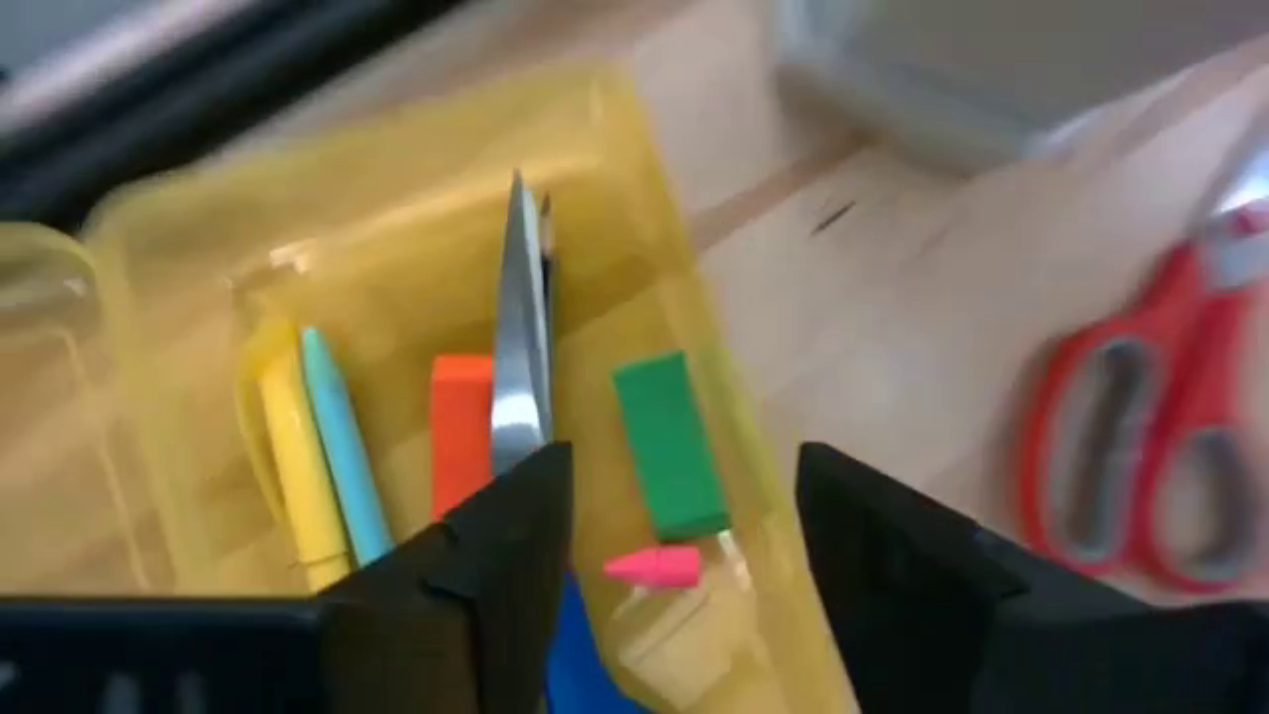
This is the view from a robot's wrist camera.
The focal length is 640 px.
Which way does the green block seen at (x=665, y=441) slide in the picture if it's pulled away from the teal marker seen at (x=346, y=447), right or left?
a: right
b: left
a
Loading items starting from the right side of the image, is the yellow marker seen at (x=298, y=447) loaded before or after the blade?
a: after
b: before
a
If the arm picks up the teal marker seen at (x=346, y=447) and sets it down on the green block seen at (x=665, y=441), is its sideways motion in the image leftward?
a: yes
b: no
b
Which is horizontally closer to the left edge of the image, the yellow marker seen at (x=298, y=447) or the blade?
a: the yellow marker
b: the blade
a
